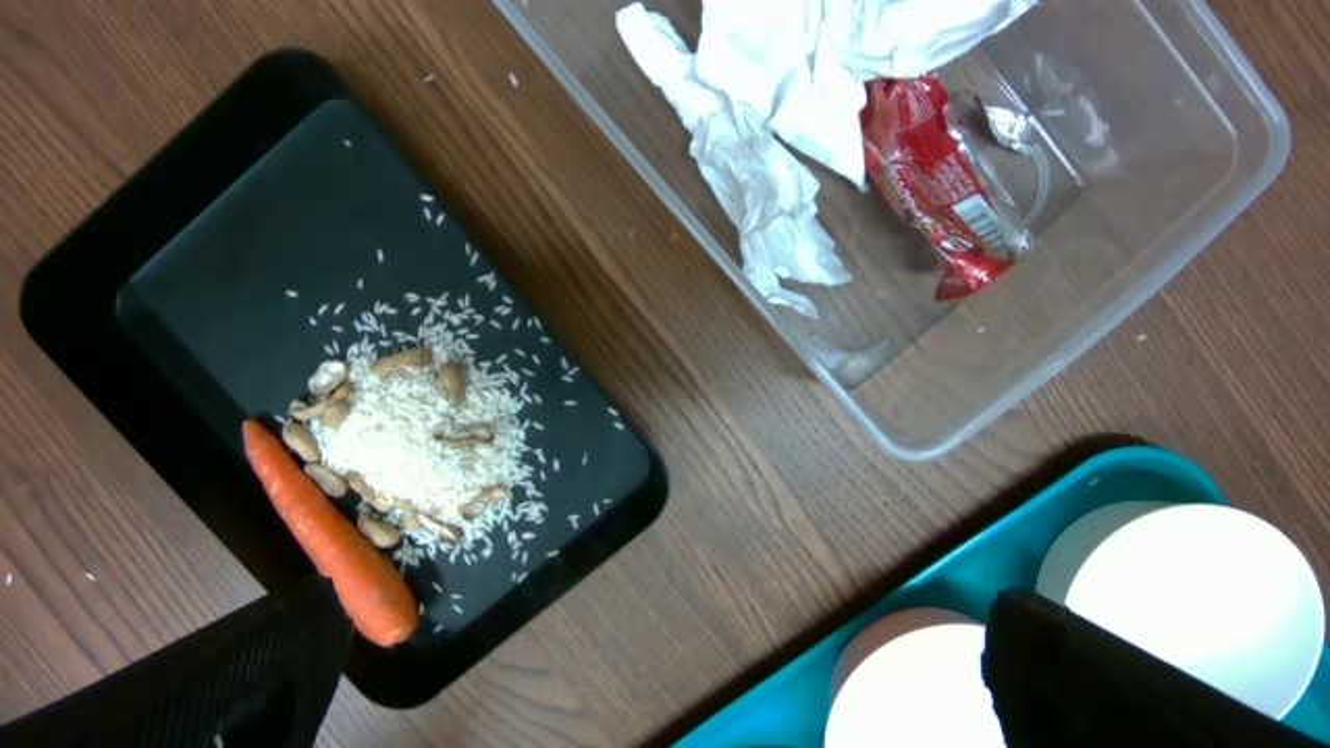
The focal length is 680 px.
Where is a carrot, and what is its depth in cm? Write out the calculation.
Location: (377, 599)
Opposite edges: (255, 421), (404, 639)
Size in pixels = √((404 − 255)² + (639 − 421)²) = 264 px
True size ≈ 13.1 cm
Distance from the camera = focal length × true size ÷ size in pixels = 680 × 13.1 ÷ 264 = 33.7 cm
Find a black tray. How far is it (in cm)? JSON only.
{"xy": [260, 210], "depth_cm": 33.1}
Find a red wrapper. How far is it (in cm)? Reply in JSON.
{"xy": [921, 167], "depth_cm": 31.0}
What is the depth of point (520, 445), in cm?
34.1
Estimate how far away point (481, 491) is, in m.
0.339
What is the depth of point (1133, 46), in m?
0.255
